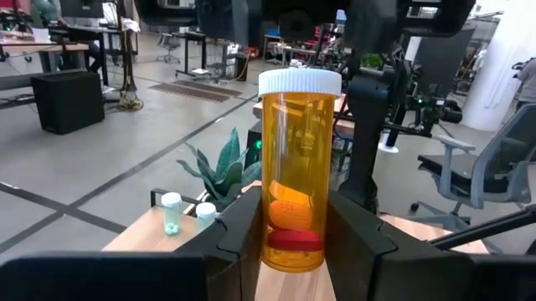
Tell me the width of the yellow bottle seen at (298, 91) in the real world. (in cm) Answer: Probably around 2.2 cm.
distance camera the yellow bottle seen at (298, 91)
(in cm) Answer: It's about 8.2 cm away.
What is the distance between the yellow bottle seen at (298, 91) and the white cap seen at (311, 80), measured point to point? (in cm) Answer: Approximately 0.5 cm.
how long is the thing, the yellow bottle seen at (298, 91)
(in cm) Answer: It's about 6.3 cm long.
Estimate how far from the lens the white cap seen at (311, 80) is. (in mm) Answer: Close to 81 mm.
